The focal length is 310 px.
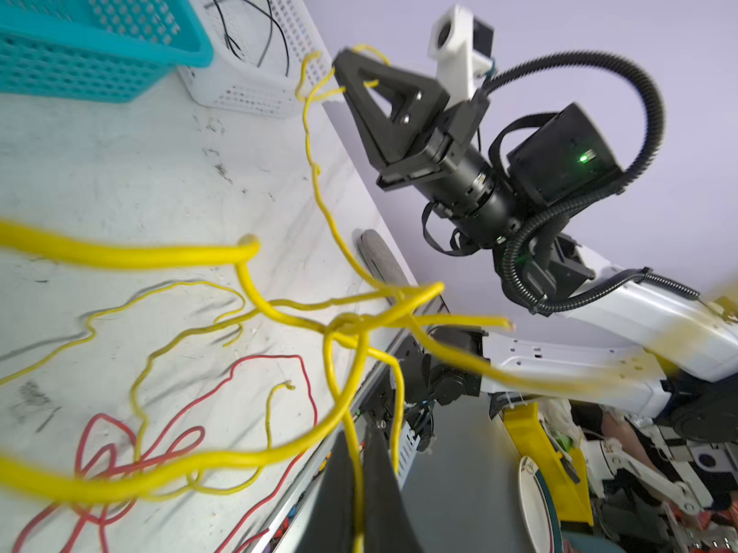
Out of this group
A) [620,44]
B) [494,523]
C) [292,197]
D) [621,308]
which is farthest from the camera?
[494,523]

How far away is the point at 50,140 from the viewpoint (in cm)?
25.7

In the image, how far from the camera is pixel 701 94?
19.48 inches

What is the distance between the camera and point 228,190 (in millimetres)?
387

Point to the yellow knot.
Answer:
(346, 330)

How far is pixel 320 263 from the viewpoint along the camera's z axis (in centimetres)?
47.4

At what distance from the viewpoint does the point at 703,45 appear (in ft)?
1.565

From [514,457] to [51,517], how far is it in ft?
2.710

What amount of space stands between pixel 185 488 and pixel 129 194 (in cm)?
25.1

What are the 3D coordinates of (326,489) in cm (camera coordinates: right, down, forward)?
(-1.0, 4.5, 7.0)

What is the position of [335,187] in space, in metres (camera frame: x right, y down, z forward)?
(-0.066, -0.158, 0.587)

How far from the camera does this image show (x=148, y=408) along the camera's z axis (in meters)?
0.245

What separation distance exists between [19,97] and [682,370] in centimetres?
68.4

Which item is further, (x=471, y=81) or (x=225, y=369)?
(x=225, y=369)

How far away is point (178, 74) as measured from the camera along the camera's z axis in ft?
1.284

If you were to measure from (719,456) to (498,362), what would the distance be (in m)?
0.596

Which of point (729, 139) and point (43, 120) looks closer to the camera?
point (43, 120)

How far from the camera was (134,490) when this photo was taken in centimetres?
20.9
